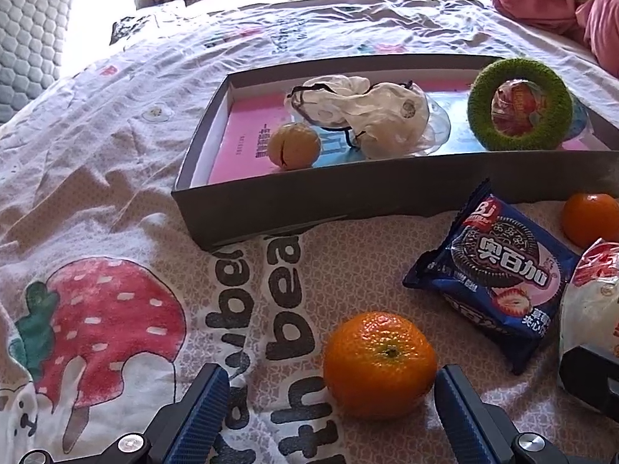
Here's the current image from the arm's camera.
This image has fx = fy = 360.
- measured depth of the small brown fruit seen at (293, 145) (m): 0.202
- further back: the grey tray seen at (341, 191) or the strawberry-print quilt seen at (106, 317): grey tray
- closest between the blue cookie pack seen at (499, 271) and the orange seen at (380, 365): orange
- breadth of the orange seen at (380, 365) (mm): 38
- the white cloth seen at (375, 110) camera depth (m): 0.169
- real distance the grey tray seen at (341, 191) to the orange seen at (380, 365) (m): 0.093
